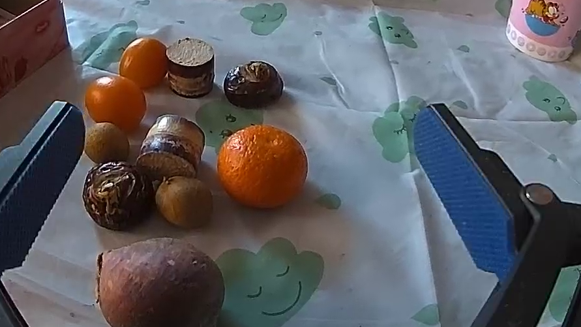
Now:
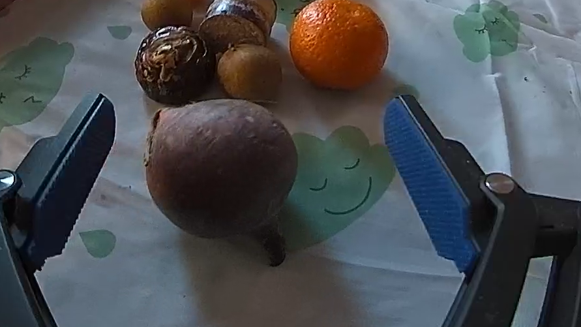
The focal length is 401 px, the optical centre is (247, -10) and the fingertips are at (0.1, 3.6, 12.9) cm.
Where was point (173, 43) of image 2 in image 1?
[114, 180]
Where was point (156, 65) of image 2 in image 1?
[102, 201]
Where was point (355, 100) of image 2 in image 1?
[282, 214]
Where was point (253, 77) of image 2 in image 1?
[187, 209]
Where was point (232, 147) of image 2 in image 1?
[158, 289]
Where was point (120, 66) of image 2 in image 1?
[70, 194]
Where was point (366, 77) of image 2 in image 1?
[289, 195]
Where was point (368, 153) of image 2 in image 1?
[296, 260]
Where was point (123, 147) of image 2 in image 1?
[84, 271]
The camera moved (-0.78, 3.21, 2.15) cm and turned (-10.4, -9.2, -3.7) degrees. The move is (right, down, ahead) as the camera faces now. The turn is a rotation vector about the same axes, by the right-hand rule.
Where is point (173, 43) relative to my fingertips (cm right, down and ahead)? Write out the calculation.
Same point in image 1: (114, 180)
Lens distortion: too large to triangulate
Estimated depth ≈ 17.1 cm
Right of the camera = (x - centre x) × depth / focal length = (173 - 247) × 17.1 / 401 = -3.2 cm
Down from the camera = (y - centre y) × depth / focal length = (43 - (-10)) × 17.1 / 401 = 2.3 cm
From the fingertips = (right, down, depth) - fingertips = (-3.2, 2.3, 17.1) - (0.1, 3.6, 12.9) = (-3.3, -1.3, 4.2) cm
Is that point where the fingertips would close? no
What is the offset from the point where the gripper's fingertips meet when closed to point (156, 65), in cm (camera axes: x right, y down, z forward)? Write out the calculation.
Same point in image 1: (102, 201)
Lens distortion: too large to triangulate
Estimated depth ≈ 16.3 cm
Right of the camera = (x - centre x) × depth / focal length = (156 - 247) × 16.3 / 401 = -3.7 cm
Down from the camera = (y - centre y) × depth / focal length = (65 - (-10)) × 16.3 / 401 = 3.0 cm
From the fingertips = (right, down, depth) - fingertips = (-3.7, 3.0, 16.3) - (0.1, 3.6, 12.9) = (-3.8, -0.6, 3.4) cm
Is that point where the fingertips would close? no
